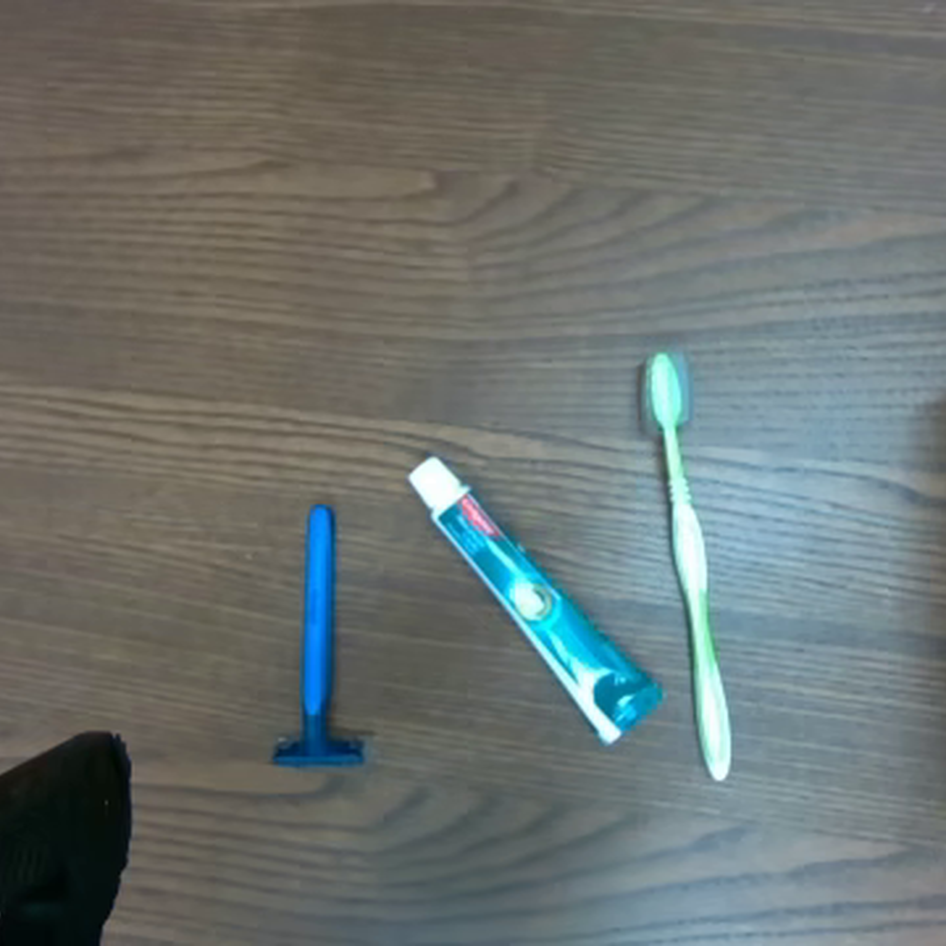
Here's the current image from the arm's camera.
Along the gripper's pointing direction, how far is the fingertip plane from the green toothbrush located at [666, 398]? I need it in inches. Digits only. 11.0
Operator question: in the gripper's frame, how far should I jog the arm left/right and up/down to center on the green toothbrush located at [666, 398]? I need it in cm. 4.9 to the right, 6.2 down
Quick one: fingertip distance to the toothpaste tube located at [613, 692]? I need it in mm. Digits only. 282
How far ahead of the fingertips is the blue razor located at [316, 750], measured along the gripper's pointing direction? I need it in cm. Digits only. 20.8
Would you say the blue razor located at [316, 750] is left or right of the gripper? left
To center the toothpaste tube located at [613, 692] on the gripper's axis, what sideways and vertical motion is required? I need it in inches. 1.0 to the right, 6.9 down
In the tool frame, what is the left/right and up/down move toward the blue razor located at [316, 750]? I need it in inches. 4.0 to the left, 7.8 down
